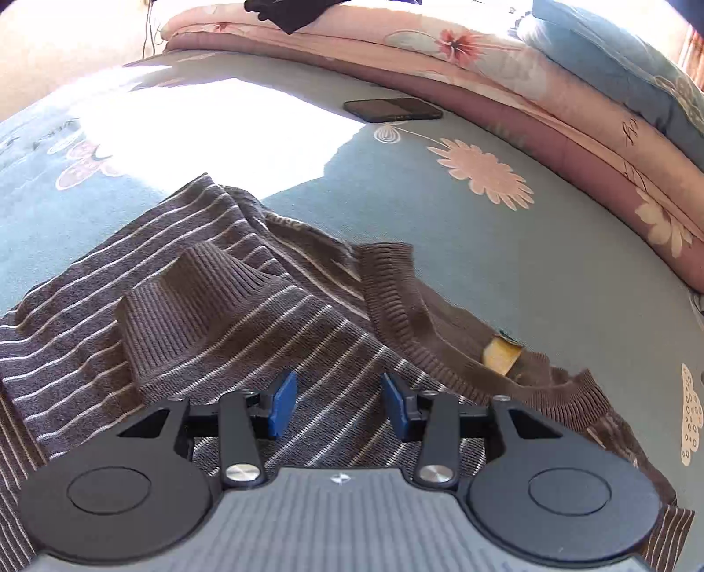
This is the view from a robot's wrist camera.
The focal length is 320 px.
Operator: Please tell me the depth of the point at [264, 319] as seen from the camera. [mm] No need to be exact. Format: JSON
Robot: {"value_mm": 177}
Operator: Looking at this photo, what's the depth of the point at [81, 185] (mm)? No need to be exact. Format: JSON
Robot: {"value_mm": 256}
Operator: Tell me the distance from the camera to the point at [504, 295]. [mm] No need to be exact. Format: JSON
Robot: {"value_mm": 237}
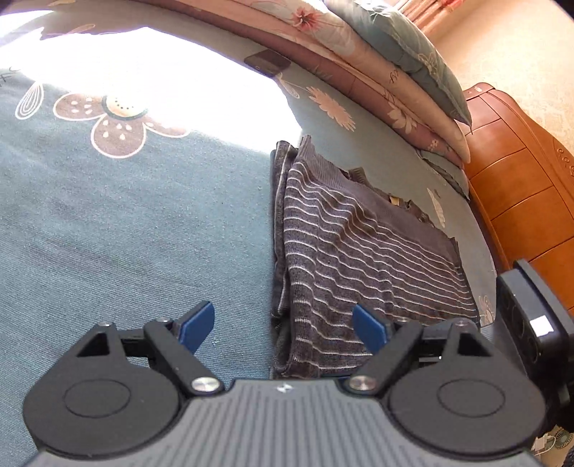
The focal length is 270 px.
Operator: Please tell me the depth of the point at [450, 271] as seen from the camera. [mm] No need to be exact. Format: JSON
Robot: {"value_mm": 485}
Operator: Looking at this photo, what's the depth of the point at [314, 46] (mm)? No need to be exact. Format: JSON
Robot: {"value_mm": 599}
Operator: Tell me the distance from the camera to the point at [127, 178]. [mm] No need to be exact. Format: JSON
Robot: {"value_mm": 210}
